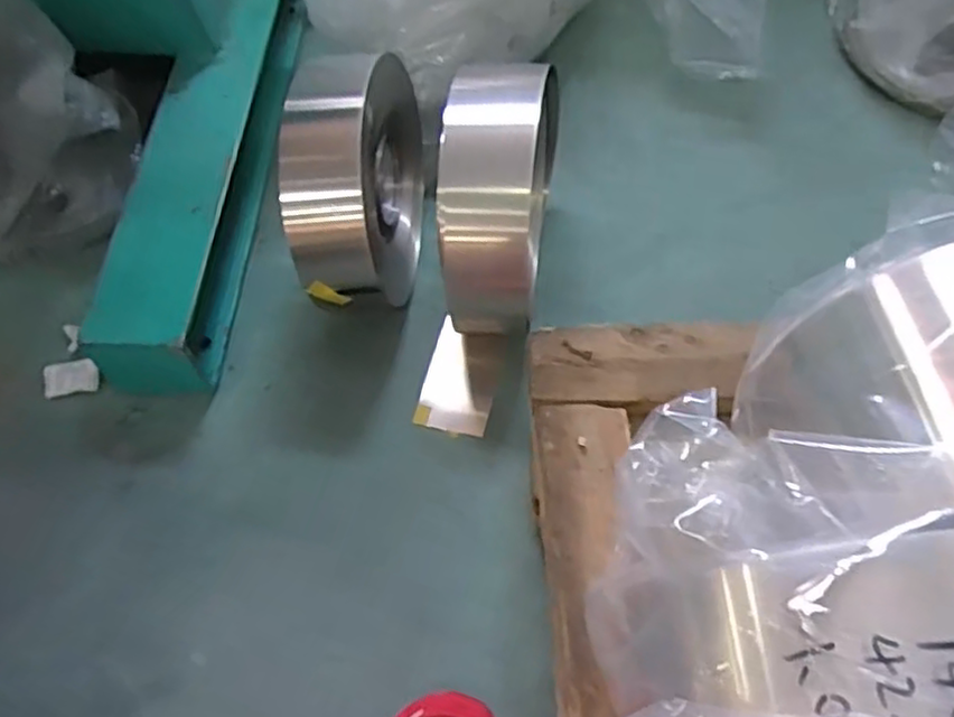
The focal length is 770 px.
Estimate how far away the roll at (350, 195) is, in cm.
76.2
